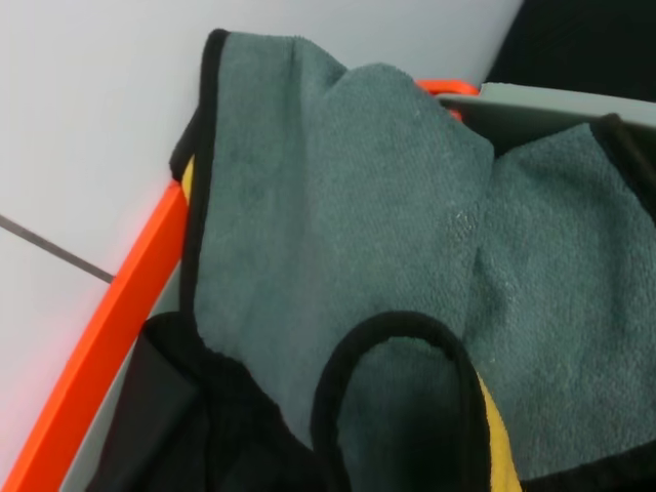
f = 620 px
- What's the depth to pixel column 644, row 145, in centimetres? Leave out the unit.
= 20.8
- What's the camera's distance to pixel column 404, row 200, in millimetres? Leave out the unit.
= 224
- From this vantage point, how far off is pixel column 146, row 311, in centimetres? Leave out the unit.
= 30.7
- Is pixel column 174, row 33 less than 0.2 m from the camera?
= No.
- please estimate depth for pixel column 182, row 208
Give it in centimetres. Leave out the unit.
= 30.4
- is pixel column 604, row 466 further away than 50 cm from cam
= No.
